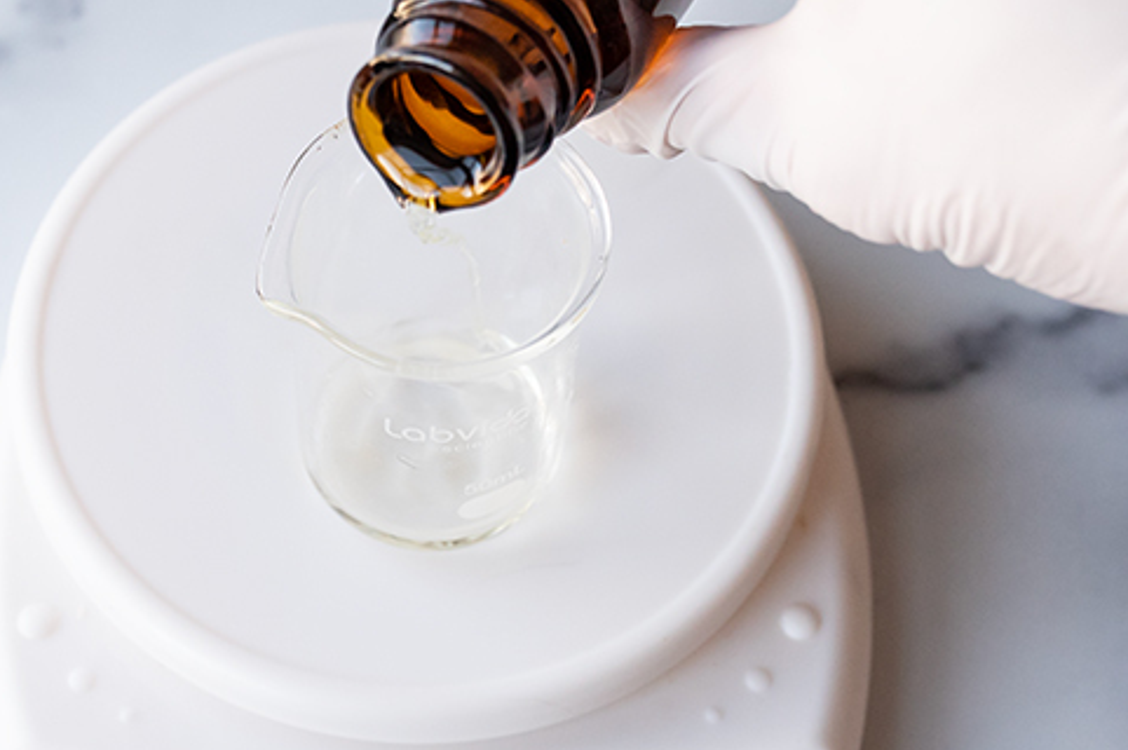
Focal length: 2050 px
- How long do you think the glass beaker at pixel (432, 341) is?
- ~69 mm
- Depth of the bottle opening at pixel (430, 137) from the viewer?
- ~298 mm
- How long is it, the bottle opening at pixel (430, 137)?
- ~26 mm
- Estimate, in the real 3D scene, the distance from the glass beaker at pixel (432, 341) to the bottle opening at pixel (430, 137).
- ~52 mm
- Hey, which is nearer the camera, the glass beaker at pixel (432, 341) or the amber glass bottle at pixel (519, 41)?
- the amber glass bottle
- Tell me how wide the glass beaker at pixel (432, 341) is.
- ~49 mm
